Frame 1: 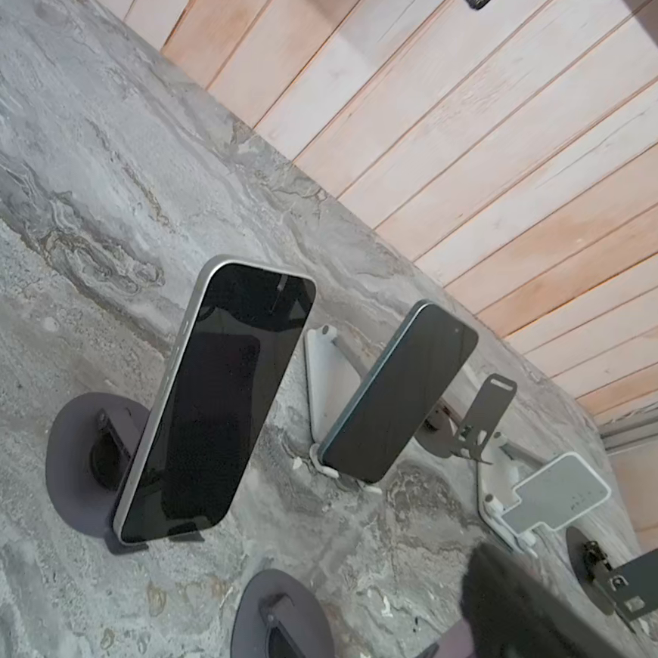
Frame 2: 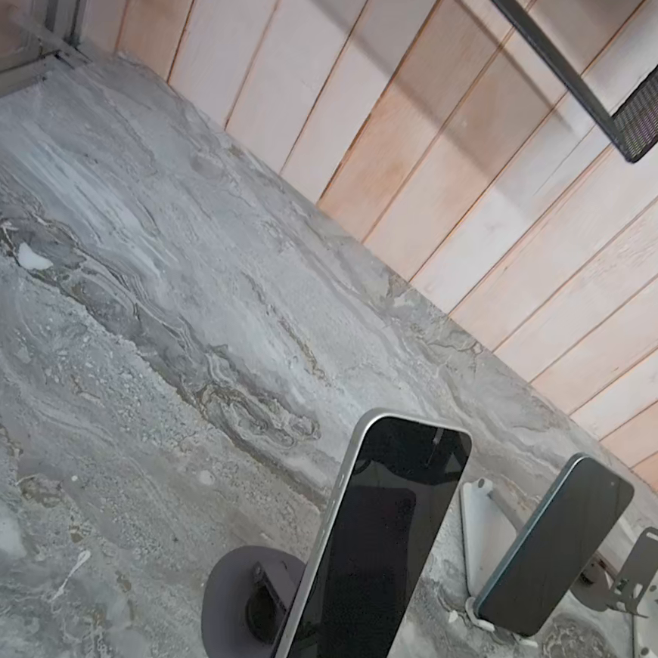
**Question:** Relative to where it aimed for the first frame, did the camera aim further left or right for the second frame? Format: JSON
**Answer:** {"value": "left"}

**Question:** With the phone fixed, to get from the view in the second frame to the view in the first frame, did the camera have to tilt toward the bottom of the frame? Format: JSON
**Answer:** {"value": "yes"}

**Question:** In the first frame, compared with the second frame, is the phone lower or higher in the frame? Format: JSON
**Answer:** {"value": "higher"}

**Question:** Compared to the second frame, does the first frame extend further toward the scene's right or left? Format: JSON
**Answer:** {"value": "right"}

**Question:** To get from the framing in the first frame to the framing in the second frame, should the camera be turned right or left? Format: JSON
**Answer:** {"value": "left"}

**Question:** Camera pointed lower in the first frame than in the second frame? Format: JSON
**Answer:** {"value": "yes"}

